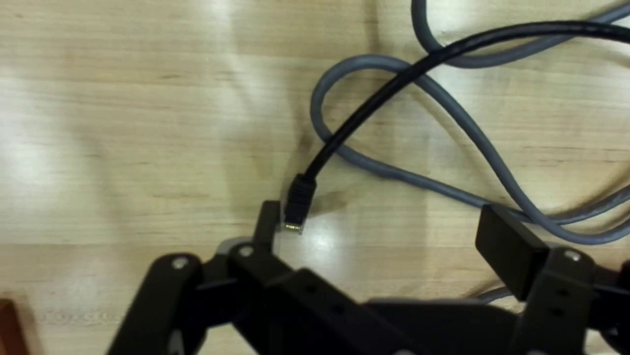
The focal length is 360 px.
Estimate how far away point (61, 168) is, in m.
0.175
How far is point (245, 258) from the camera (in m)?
0.109
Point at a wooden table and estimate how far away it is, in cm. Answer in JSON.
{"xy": [147, 123], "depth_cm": 17.1}
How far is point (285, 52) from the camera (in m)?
0.164
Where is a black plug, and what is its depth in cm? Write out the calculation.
Pixel: (299, 199)
Opposite edges: (287, 198), (309, 206)
Size in pixels = sqrt((309 - 287)^2 + (206 - 198)^2) = 23 px
Real size ≈ 1.2 cm
Depth = focal length * real size / size in pixels = 360 * 1.2 / 23 = 18.8 cm
